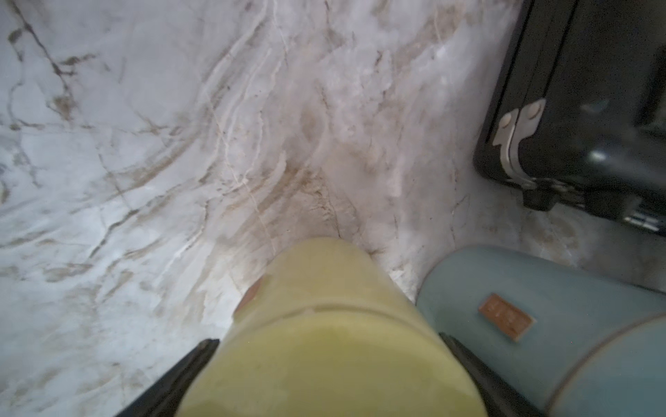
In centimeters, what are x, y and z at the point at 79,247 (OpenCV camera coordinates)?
(-14.2, 1.6, 13.3)

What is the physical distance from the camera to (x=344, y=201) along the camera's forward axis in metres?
0.137

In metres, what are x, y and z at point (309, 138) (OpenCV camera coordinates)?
(-0.011, -0.041, 0.132)

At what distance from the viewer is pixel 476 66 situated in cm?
13.2

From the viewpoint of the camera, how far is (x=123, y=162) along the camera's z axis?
0.129 m

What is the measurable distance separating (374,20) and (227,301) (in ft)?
0.559

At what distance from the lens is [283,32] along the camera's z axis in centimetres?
12.5

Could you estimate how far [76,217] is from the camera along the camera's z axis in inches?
5.16

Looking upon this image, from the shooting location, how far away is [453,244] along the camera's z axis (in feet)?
0.468

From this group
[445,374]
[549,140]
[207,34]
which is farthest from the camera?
[207,34]

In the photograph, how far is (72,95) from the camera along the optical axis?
12.5 centimetres

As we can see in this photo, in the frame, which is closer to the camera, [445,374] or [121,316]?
[445,374]

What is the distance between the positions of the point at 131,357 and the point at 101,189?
0.311 feet

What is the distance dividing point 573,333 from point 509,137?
2.91 inches

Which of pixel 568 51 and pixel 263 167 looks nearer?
pixel 568 51

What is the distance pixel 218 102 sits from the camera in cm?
12.8
